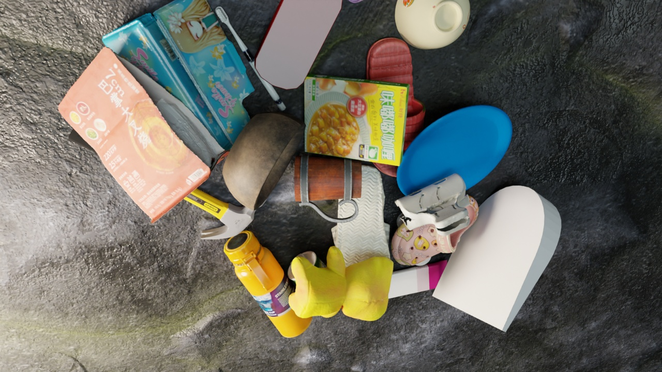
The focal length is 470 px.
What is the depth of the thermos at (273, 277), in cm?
90.1
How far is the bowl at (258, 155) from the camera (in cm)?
75.0
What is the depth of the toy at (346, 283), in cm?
85.7
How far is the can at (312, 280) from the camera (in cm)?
93.1
